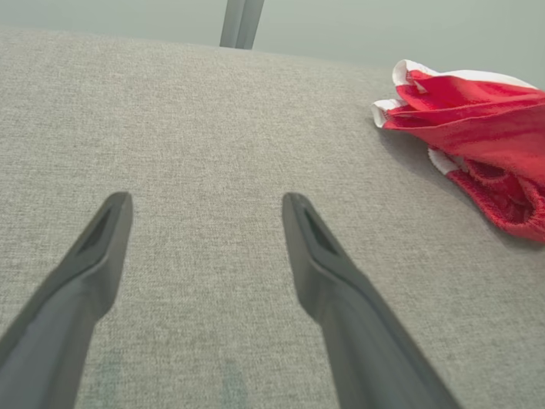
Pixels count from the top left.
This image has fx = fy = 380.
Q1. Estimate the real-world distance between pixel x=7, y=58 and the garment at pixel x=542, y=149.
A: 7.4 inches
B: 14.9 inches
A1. B

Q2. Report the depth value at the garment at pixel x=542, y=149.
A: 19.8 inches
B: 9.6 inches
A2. B

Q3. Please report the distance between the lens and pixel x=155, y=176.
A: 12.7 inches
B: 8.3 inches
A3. B

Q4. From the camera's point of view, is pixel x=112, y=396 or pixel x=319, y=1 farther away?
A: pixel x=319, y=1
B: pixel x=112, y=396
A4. A

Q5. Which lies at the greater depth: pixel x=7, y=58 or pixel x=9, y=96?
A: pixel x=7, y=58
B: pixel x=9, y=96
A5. A

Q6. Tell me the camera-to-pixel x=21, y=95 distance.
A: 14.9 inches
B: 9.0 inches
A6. B

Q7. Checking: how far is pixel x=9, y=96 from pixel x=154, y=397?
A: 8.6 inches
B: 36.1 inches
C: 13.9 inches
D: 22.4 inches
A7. A

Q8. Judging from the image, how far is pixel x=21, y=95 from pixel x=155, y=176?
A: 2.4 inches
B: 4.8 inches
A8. B

